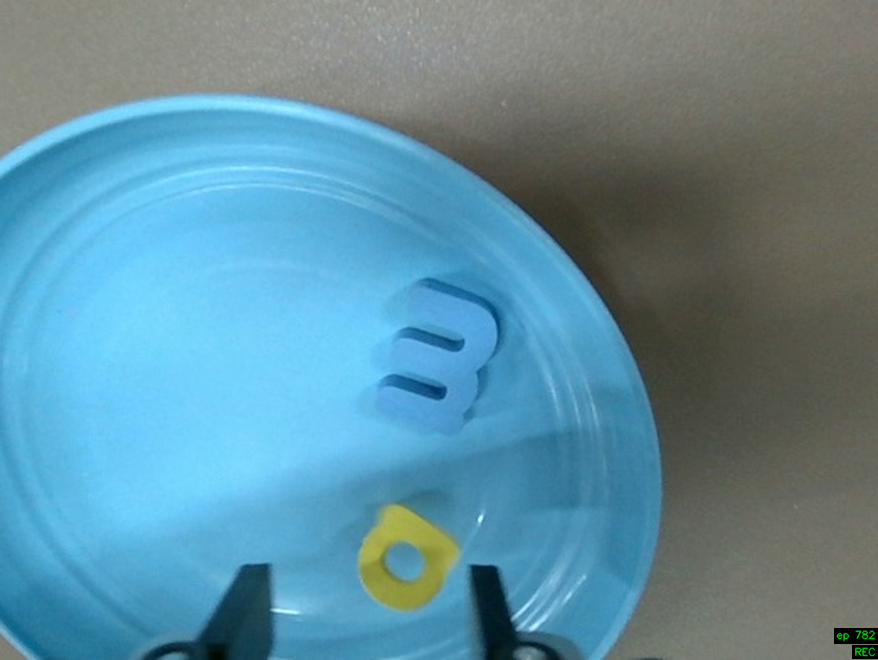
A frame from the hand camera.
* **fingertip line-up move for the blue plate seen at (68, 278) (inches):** 3.0 to the left, 3.2 up
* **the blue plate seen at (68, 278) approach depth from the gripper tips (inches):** 0.3
